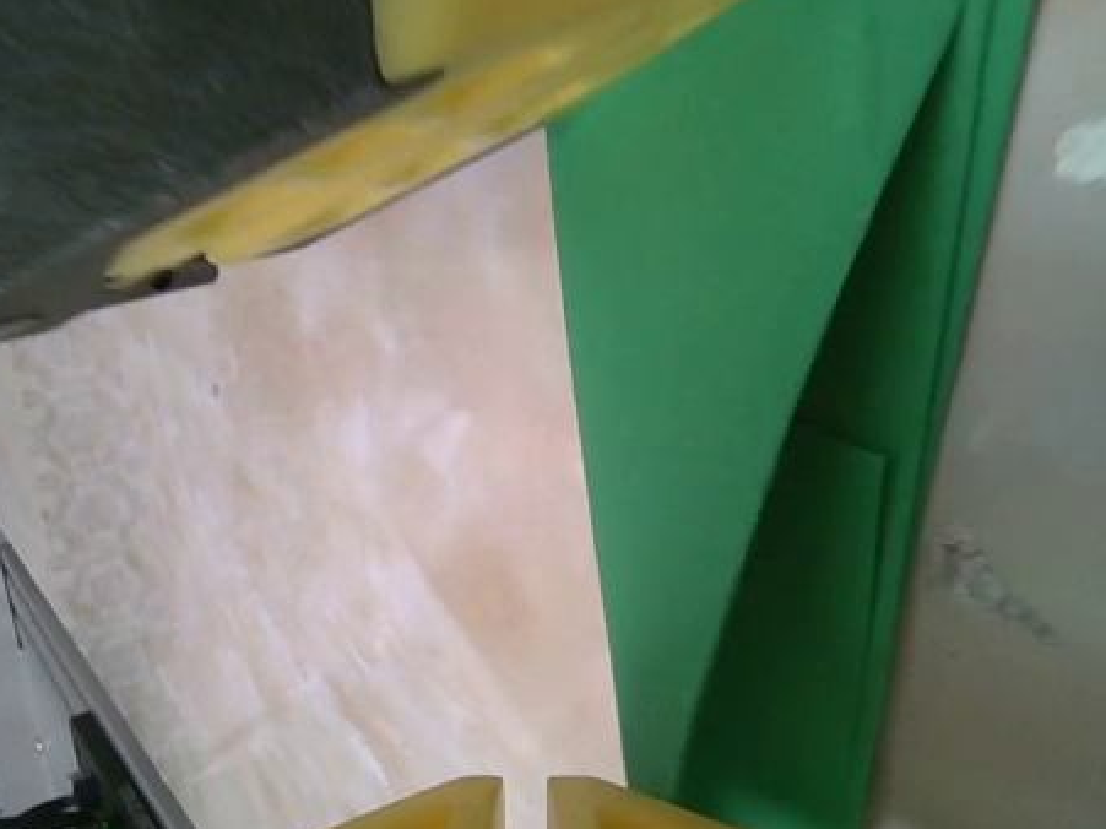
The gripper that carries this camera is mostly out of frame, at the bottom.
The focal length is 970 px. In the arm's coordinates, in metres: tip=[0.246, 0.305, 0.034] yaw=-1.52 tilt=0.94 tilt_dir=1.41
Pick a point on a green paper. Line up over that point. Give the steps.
Green paper: pixel (776, 194)
Going straight down, the gripper lands at: (709, 734)
Gap right in the picture ≈ 0.006 m
Gap up in the picture ≈ 0.058 m
Picture right, in the arm's axes = (cos(yaw), sin(yaw)) = (cos(-1.52), sin(-1.52)) = (0.051, -0.999)
Picture up, in the arm's axes = (-sin(yaw), cos(yaw)) = (0.999, 0.051)
Move = gap right × picture right + gap up × picture up = 0.006 × (0.051, -0.999) + 0.058 × (0.999, 0.051) = (0.058, -0.003) m
Goal = tip + move = (0.246, 0.305) + (0.058, -0.003) = (0.304, 0.302) m
Length of the move = √(0.058² + (-0.003)²) = 0.058 m
Already lined up (within 0.02 m)? 0.058 ≥ 0.02, so no
